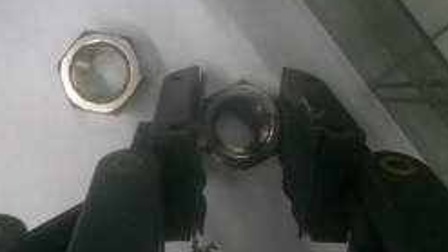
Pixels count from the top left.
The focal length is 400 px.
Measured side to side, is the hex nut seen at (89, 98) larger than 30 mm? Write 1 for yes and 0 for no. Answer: 0
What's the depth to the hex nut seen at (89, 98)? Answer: 3.9 in
